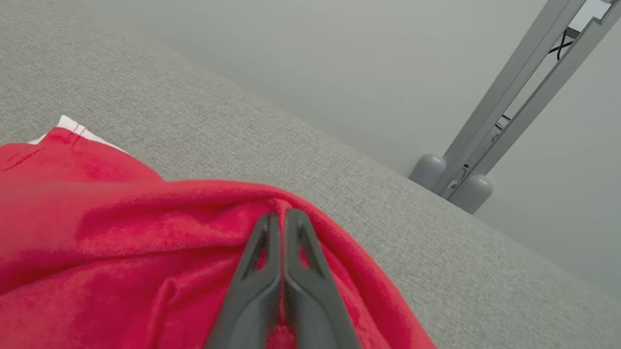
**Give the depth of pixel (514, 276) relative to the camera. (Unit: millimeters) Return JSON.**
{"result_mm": 294}

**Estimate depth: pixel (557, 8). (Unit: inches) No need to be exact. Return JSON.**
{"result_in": 15}

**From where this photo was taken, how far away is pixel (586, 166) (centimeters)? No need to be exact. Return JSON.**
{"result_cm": 46}

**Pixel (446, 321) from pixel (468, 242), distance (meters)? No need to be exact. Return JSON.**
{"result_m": 0.09}

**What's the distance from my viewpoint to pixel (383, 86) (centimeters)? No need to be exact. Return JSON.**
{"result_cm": 52}

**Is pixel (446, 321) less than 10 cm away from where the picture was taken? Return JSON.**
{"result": false}

